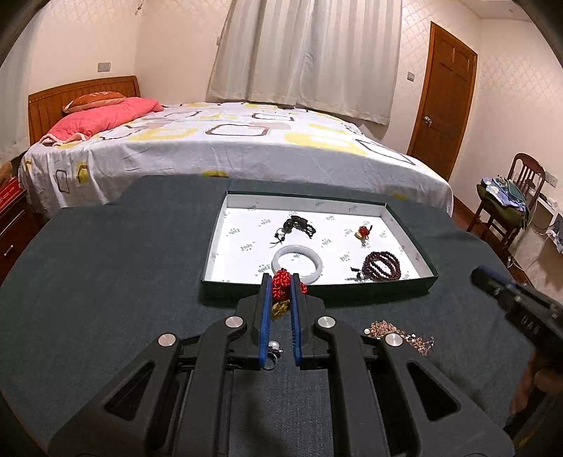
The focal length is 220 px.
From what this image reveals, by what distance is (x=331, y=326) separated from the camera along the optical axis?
0.249ft

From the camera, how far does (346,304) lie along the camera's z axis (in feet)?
0.825

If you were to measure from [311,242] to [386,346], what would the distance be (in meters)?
0.281

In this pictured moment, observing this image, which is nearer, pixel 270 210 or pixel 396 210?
pixel 270 210

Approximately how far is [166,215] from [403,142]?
233.6 centimetres

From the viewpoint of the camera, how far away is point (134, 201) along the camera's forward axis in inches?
15.33

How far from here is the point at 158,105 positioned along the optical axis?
1.236 meters

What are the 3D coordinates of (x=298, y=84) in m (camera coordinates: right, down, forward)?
(0.147, -1.231, 1.565)

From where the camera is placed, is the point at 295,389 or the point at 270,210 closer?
the point at 295,389

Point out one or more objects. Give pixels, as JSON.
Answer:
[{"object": "green tray", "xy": [317, 291]}]

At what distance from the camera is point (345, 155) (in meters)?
0.574

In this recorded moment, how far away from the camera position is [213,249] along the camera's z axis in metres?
0.280

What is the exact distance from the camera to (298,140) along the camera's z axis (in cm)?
62.6

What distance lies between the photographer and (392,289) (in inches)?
9.97

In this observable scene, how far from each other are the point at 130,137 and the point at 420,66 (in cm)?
249.0

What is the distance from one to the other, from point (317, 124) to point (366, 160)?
584 mm

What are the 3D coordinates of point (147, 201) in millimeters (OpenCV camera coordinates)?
(-284, -55, 394)

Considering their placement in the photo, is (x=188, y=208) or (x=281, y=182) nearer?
(x=188, y=208)
